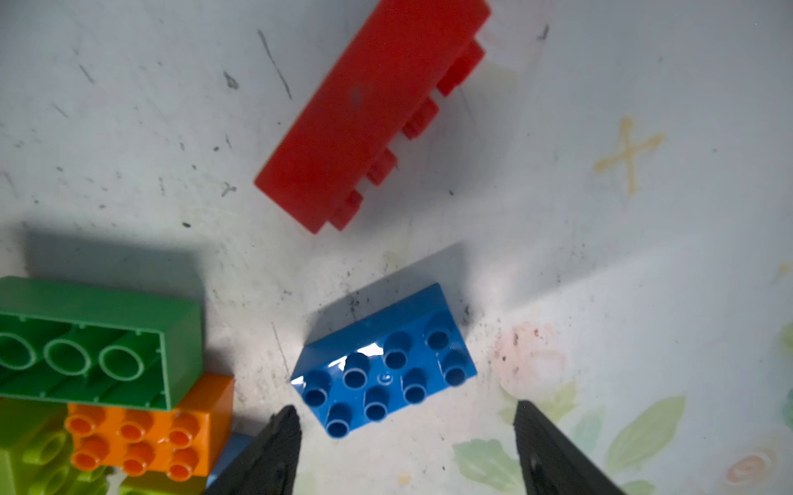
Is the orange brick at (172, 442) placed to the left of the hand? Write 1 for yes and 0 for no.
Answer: 1
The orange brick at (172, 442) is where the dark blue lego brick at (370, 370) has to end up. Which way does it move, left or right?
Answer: Left.
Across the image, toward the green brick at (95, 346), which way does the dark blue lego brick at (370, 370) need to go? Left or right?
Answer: Left.
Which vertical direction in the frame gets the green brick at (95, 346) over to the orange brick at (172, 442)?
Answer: Down.
